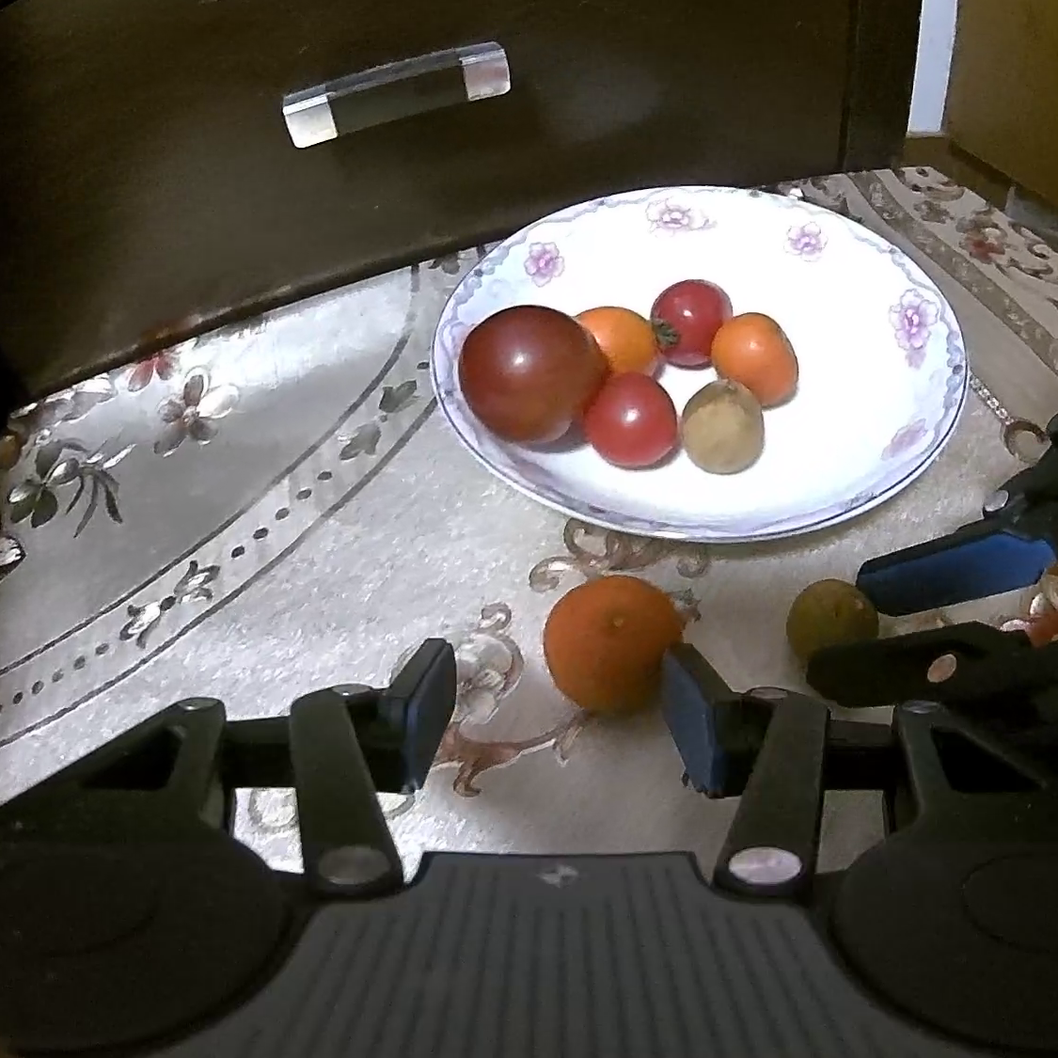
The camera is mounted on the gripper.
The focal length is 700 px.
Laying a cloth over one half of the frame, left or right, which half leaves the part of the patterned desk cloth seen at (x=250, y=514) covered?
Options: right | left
left
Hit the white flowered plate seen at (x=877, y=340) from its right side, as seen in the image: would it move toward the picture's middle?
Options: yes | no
yes
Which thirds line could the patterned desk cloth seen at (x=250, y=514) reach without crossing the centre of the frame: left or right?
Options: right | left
left
